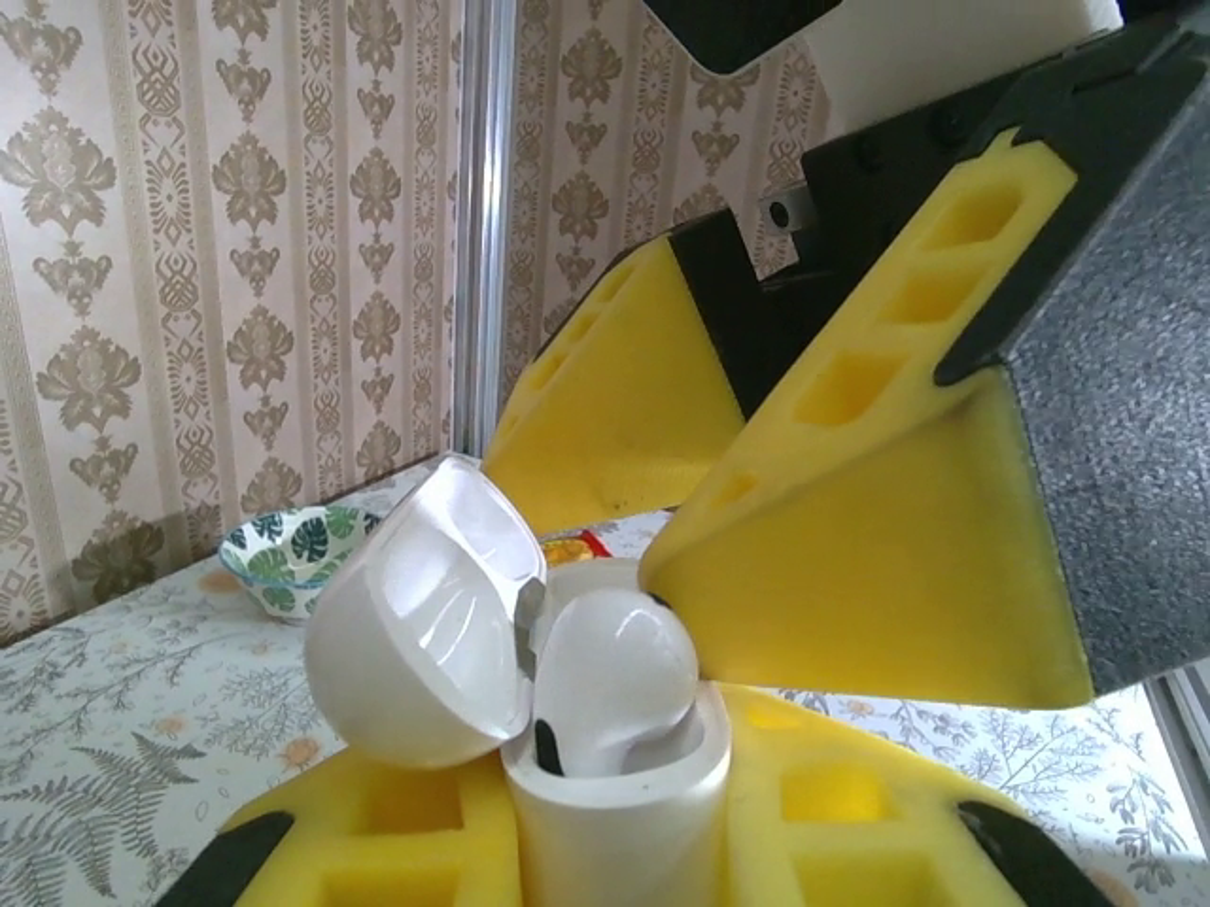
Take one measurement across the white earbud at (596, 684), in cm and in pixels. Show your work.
True span ≈ 1.5 cm
Edges: (535, 684), (696, 684)
Span in the image = 696 - 535 = 161 px
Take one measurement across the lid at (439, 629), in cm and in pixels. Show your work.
True span ≈ 2.1 cm
Edges: (358, 551), (528, 715)
Span in the image = √((528 - 358)² + (715 - 551)²) = 236 px
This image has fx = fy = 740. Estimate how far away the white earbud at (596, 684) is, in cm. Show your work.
Depth = focal length · true span / span in the image = 740 · 1.5 / 161 = 6.9 cm
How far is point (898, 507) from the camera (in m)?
0.063
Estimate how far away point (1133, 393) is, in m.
0.062
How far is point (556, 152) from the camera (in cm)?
78.3
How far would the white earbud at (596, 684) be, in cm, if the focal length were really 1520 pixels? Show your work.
Depth = focal length · true span / span in the image = 1520 · 1.5 / 161 = 14.2 cm
